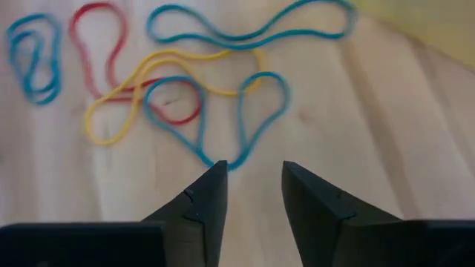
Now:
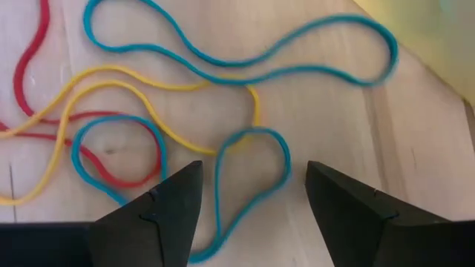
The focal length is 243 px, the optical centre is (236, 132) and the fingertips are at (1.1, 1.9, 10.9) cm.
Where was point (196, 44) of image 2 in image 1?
[218, 29]
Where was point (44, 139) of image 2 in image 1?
[124, 101]
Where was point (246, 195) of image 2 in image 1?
[260, 120]
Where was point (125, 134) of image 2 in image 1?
[177, 91]
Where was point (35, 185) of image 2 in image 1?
[120, 130]
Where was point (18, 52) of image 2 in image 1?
[108, 52]
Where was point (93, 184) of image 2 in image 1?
[158, 125]
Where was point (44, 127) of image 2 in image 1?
[124, 93]
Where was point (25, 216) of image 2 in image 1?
[115, 151]
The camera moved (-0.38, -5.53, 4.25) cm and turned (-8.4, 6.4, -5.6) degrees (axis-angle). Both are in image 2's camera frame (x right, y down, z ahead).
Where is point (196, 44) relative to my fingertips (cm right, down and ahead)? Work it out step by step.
Match in image 1: (218, 29)
Lens distortion: small
Without the rotation = (218, 29) rotated by (8.4, -6.4, 5.6) degrees = (201, -21)
Shift in y = -21 - 44 = -65 px
Pixels from centre = -21 - 132 = -153 px
Depth = (focal length * move down - pixels from centre * move ahead) / shift = (243 * (-5.53) - (-153) * 4.25) / (-65) = (-1343.79 - (-650.25)) / (-65) = -693.54 / (-65) = 10.7 cm
Right of the camera = (x - centre x) * depth / focal length = (196 - 236) * 10.7 / 243 = -1.8 cm
Down from the camera = (y - centre y) * depth / focal length = (44 - 132) * 10.7 / 243 = -3.9 cm
From the fingertips = (right, down, depth) - fingertips = (-1.8, -3.9, 10.7) - (1.1, 1.9, 10.9) = (-2.9, -5.8, -0.2) cm
Is that point where the fingertips would close? no
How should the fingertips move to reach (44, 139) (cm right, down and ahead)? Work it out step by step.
Match in image 1: (124, 101)
Lens distortion: small
Without the rotation = (124, 101) rotated by (8.4, -6.4, 5.6) degrees = (90, 47)
Shift in y = 47 - 139 = -92 px
Pixels from centre = 47 - 132 = -85 px
Depth = (focal length * move down - pixels from centre * move ahead) / shift = (243 * (-5.53) - (-85) * 4.25) / (-92) = (-1343.79 - (-361.25)) / (-92) = -982.54 / (-92) = 10.7 cm
Right of the camera = (x - centre x) * depth / focal length = (44 - 236) * 10.7 / 243 = -8.5 cm
Down from the camera = (y - centre y) * depth / focal length = (139 - 132) * 10.7 / 243 = 0.3 cm
From the fingertips = (right, down, depth) - fingertips = (-8.5, 0.3, 10.7) - (1.1, 1.9, 10.9) = (-9.6, -1.6, -0.2) cm
Is that point where the fingertips would close? no
